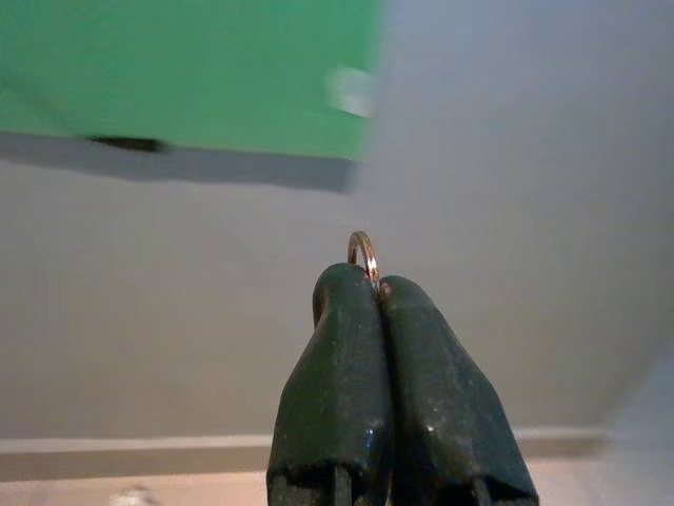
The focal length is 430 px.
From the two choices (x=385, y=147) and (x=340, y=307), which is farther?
(x=385, y=147)

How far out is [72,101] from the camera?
422mm

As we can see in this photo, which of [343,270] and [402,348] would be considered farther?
[343,270]

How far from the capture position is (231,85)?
1.417 feet

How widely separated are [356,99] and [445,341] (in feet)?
1.416

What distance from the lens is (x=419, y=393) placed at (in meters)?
0.061

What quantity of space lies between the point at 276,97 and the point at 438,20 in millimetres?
182

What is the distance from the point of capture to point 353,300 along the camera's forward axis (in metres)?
0.076

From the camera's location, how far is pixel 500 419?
0.061 meters

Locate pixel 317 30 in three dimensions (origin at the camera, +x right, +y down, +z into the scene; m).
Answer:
(-0.022, -0.217, 0.414)

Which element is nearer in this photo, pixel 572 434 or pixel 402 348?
pixel 402 348

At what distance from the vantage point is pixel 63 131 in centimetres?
43.7

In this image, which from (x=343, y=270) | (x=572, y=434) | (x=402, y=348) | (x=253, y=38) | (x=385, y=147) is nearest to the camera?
(x=402, y=348)

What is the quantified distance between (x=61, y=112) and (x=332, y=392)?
1.603ft

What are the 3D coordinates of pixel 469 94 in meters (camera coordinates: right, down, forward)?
(0.145, -0.180, 0.484)

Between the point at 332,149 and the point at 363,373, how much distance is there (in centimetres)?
44.8

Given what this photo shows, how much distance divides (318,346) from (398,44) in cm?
44.3

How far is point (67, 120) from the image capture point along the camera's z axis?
432 millimetres

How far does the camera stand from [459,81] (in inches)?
18.66

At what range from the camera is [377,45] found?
437 millimetres

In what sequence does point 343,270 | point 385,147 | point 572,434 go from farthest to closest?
point 572,434 → point 385,147 → point 343,270

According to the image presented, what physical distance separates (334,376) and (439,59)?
0.468 m

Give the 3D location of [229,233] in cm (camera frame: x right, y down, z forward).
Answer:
(-14.0, -2.6, 54.2)
